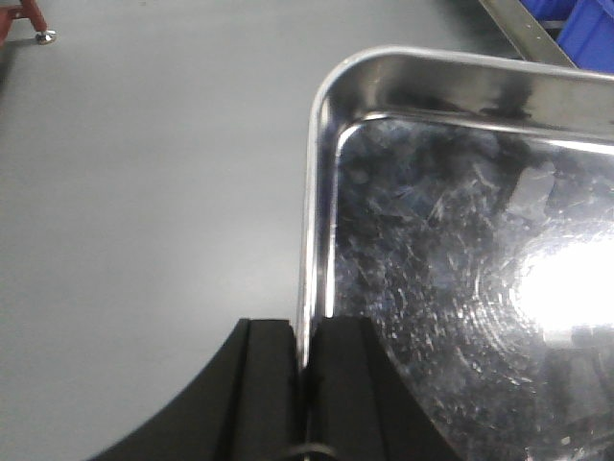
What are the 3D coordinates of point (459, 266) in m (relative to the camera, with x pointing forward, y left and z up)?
(0.189, -0.065, -0.023)

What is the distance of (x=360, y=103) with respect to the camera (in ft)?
0.65

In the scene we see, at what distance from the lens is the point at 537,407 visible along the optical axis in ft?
0.56

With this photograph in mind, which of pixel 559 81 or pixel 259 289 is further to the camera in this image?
pixel 259 289

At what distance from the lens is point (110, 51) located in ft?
6.11

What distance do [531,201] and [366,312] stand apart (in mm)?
87

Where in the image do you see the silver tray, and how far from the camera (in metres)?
[451, 240], 0.192 metres

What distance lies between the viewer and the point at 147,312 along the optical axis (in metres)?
1.27

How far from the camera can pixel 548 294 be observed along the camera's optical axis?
0.620 feet

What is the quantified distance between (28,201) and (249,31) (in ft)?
3.42

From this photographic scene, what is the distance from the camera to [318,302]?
0.17 meters

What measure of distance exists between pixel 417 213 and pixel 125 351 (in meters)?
1.19

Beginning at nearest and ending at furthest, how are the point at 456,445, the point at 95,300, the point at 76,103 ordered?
1. the point at 456,445
2. the point at 95,300
3. the point at 76,103

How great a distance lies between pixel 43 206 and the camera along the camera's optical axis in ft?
4.83

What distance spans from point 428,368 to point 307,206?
0.07 metres

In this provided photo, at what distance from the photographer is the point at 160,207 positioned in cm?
144.4

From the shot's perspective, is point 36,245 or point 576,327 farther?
point 36,245

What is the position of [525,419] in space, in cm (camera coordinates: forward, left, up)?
(17.0, -8.2, -7.5)

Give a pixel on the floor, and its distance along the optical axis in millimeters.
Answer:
[144,191], 1481 millimeters
